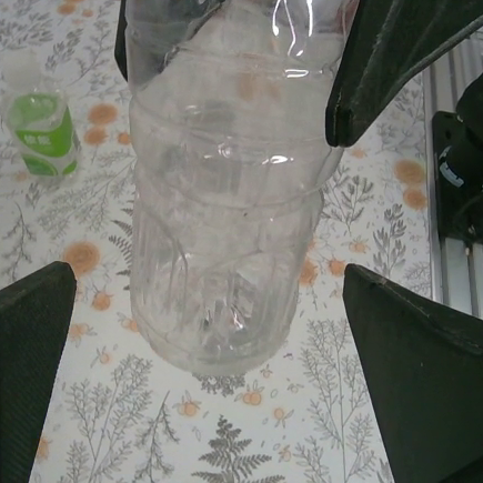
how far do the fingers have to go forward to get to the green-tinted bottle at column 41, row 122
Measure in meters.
Around 0.270m to go.

